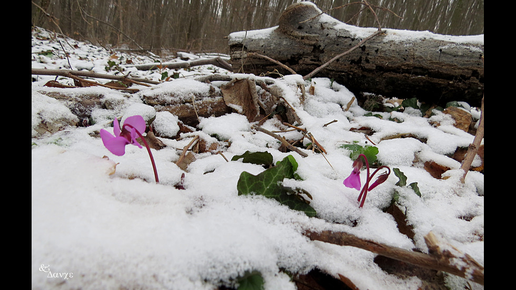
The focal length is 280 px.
1. What distance separates the pink cyclamen flower near (127, 138) from the camera (centimeters)?
around 22.1cm
2. Tell me whether the dead leaf near (242, 98) is closer to the camera than the spot at (354, 63).
yes
3. What depth would a depth sensor at the camera report for the fallen branch near (408, 256) (centimeters)?
around 18.2cm
4. Where along the depth axis is the green leaf near (274, 186), counting from the camera (centimeters)?
around 22.7cm
